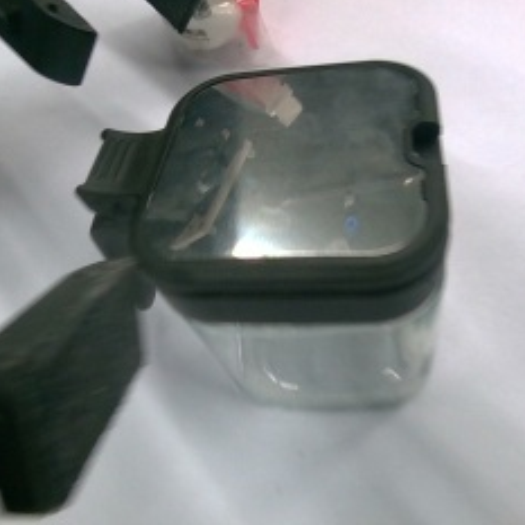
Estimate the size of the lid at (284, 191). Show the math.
Real size ≈ 7.2 cm
Opposite edges: (145, 207), (443, 174)
Size in the image = √((443 − 145)² + (207 − 174)²) = 300 px
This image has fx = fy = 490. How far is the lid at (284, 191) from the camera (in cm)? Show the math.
Depth = focal length × real size ÷ size in the image = 490 × 7.2 ÷ 300 = 11.8 cm
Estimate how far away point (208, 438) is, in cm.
17.1
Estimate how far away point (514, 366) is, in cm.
16.9
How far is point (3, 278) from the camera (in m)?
0.229
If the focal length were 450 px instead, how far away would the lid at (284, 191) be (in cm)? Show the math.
Depth = focal length × real size ÷ size in the image = 450 × 7.2 ÷ 300 = 10.8 cm
